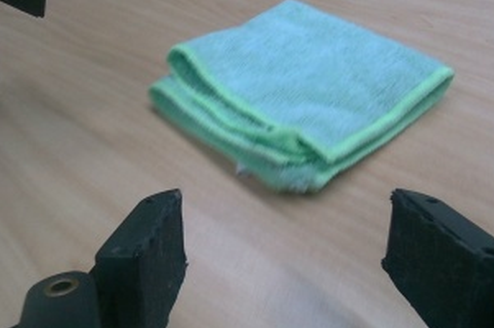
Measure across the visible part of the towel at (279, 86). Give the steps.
Actual span ~ 13.1 cm
Endpoints: (188, 41), (388, 140)
Span in pixels = sqrt((388 - 188)**2 + (140 - 41)**2) = 223 px
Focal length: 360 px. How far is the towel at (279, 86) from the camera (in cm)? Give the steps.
Distance = focal length * actual span / span in pixels = 360 * 13.1 / 223 = 21.1 cm
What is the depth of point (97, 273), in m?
0.066
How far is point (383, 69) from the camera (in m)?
0.199
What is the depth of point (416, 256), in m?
0.084
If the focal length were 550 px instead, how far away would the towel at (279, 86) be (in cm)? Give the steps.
Distance = focal length * actual span / span in pixels = 550 * 13.1 / 223 = 32.3 cm
